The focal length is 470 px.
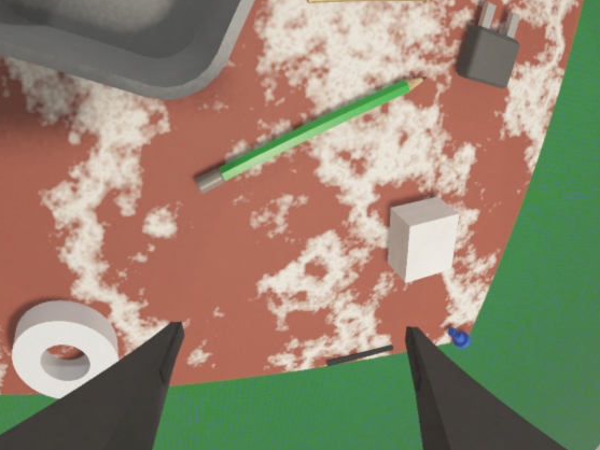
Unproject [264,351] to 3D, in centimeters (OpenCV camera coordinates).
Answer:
(-2.6, 9.1, 33.2)

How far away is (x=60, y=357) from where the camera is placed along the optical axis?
0.907ft

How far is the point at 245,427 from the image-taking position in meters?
1.719

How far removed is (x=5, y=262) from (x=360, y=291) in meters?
0.234

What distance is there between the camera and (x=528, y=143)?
320mm

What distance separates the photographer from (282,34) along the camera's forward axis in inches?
8.90

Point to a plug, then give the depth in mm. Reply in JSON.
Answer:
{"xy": [489, 51], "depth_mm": 252}

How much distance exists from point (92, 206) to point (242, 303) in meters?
0.116

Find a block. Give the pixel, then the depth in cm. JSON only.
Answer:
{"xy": [421, 238], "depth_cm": 29.3}

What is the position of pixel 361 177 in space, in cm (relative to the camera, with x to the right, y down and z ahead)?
(3.7, -2.9, 28.5)

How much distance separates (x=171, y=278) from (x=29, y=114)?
126 mm

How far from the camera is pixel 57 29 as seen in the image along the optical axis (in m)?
0.184

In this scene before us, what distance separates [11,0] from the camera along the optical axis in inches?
6.70

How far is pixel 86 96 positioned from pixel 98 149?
28mm

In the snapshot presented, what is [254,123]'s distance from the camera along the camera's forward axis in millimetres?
246

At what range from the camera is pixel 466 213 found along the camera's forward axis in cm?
33.2

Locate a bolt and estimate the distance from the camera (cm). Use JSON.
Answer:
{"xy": [459, 338], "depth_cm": 39.0}

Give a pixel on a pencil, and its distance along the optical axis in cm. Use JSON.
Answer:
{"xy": [304, 134], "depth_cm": 24.9}
